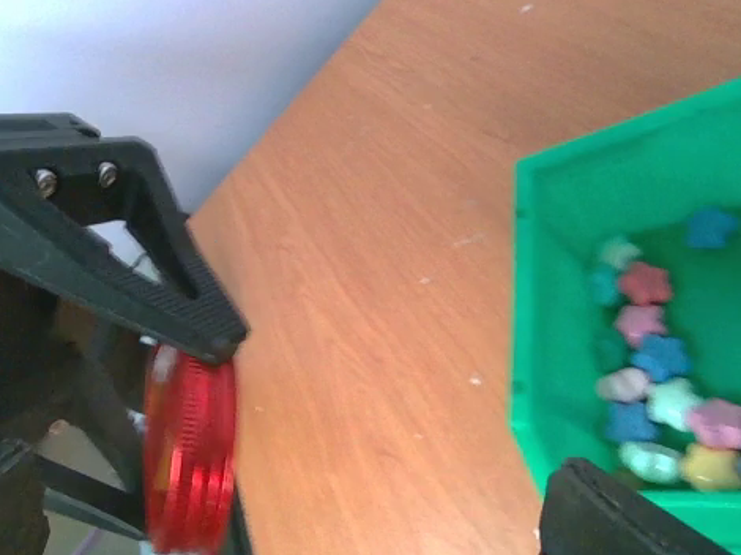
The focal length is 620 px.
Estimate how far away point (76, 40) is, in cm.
68.5
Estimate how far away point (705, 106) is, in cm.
25.6
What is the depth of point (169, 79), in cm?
73.4
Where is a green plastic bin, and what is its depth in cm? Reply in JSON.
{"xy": [634, 177], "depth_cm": 29.8}
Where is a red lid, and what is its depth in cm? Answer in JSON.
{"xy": [189, 393], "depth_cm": 14.3}
